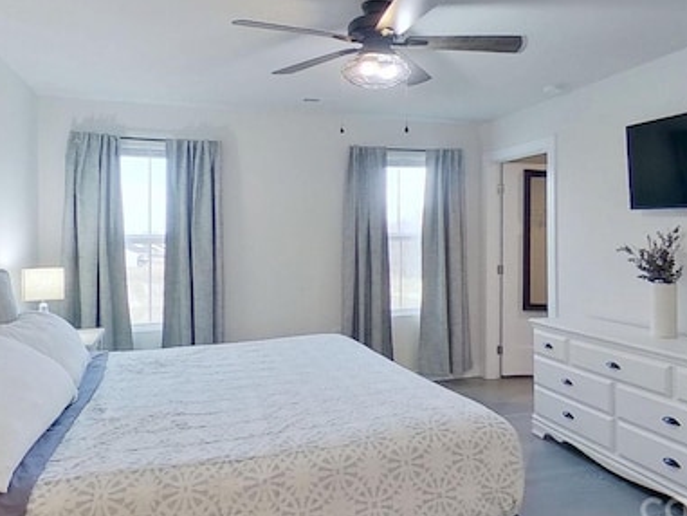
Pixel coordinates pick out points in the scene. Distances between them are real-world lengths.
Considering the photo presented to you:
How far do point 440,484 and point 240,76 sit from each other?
9.55 feet

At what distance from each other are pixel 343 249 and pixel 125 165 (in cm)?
188

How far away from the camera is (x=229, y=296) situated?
16.1 feet

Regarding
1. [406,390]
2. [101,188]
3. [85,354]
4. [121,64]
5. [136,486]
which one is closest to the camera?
[136,486]

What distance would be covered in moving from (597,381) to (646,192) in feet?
3.81

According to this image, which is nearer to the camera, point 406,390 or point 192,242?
point 406,390

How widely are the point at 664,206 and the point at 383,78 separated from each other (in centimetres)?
183

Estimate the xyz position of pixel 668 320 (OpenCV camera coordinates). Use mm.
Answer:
(1809, 346, 3145)

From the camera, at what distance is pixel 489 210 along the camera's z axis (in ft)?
17.6

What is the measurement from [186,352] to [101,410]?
3.42 feet

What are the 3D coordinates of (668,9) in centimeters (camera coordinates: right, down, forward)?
(154, -117, 262)

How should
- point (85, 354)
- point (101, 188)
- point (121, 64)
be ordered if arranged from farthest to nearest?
point (101, 188) > point (121, 64) > point (85, 354)

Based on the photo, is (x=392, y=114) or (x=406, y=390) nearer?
(x=406, y=390)

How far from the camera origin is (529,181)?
5.50 meters

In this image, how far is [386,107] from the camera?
480 centimetres

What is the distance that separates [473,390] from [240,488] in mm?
3632

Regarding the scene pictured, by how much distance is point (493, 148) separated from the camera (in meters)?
5.28

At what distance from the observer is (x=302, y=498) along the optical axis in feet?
6.03

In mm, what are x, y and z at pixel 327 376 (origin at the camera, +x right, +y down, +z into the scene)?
(-72, 560, 2816)

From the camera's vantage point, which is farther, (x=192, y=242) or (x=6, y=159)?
(x=192, y=242)

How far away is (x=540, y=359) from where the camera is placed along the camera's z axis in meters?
3.89

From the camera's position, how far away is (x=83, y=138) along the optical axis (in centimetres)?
448

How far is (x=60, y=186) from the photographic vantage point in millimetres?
4527
